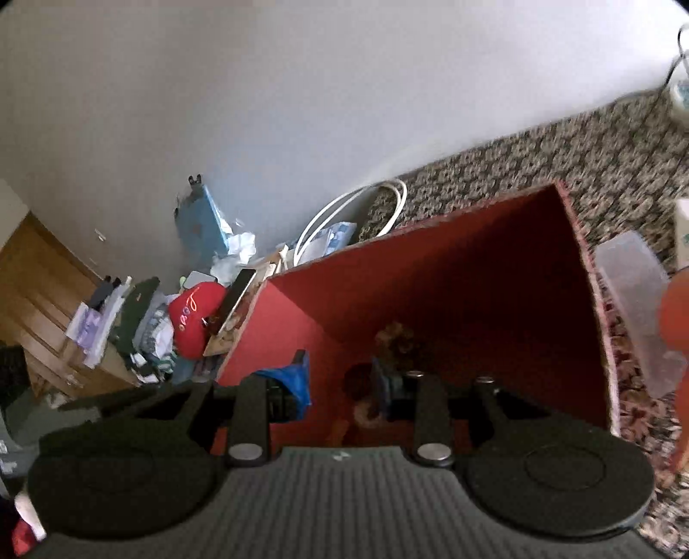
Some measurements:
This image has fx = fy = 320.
[INFO] depth reading for the spot at (423, 344): 29.4 cm.
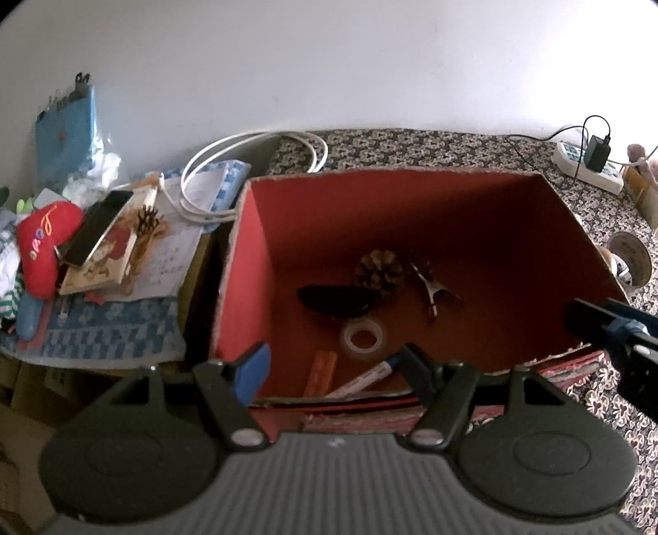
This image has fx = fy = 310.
[INFO] depth reading for the spot at (238, 374): 10.1 cm.
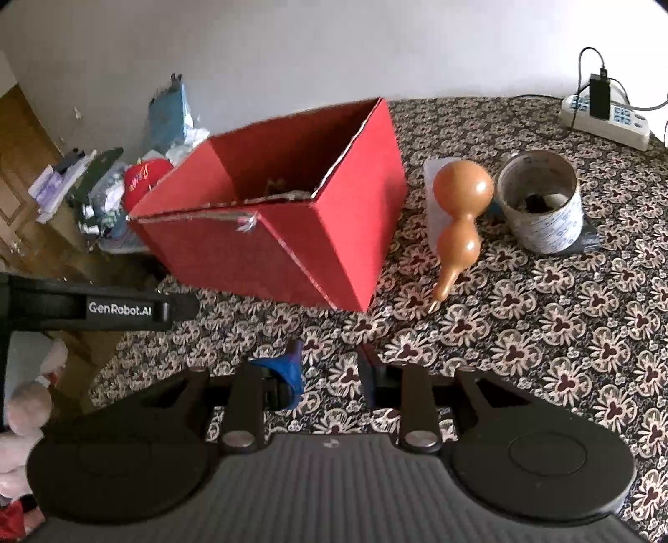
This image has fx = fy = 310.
[INFO] depth reading for the spot at (460, 317): 24.2 cm.
